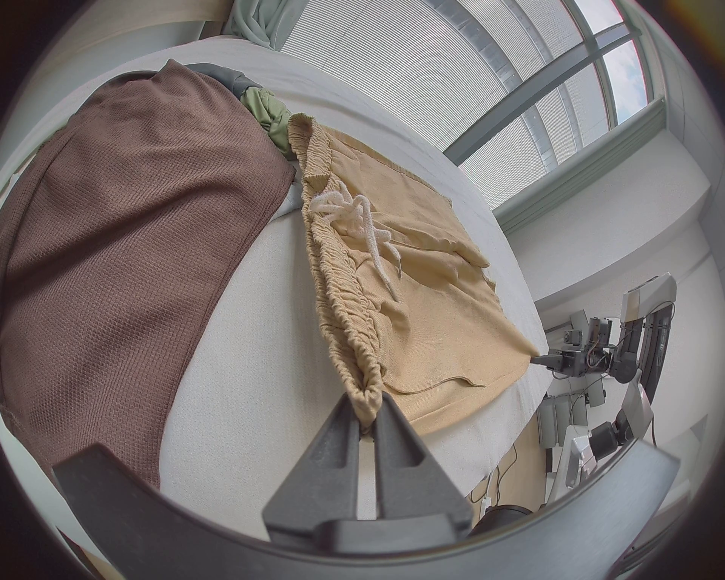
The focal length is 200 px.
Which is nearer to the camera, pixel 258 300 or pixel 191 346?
pixel 191 346

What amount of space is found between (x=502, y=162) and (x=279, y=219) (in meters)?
1.80

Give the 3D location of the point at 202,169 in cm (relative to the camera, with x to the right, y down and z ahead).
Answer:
(-11.6, -8.8, 10.3)

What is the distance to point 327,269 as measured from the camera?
0.11m

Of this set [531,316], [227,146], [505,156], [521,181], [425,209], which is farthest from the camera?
[521,181]

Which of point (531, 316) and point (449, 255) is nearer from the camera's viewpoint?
point (449, 255)

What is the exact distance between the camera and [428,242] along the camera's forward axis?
249 mm

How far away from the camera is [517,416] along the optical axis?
0.30 metres

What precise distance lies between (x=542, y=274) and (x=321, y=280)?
2236 mm

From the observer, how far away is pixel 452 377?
20.1cm

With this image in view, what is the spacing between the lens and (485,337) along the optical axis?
0.932 feet

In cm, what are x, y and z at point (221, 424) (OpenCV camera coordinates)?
(-8.5, 8.1, 8.7)

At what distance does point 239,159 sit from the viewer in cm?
12.7

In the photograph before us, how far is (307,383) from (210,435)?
7.4 centimetres

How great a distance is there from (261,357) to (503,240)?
4.070 ft

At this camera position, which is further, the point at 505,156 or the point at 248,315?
the point at 505,156

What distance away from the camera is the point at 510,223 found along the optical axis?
1587 millimetres

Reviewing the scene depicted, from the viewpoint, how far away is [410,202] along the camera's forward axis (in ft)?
1.05

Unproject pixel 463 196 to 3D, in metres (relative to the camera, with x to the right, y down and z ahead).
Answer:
(0.421, -0.387, 0.709)

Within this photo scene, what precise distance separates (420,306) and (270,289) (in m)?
0.16

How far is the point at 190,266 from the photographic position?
0.327 ft

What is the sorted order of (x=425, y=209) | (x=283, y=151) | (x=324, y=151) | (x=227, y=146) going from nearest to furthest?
1. (x=227, y=146)
2. (x=324, y=151)
3. (x=283, y=151)
4. (x=425, y=209)

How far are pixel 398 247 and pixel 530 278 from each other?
6.953ft
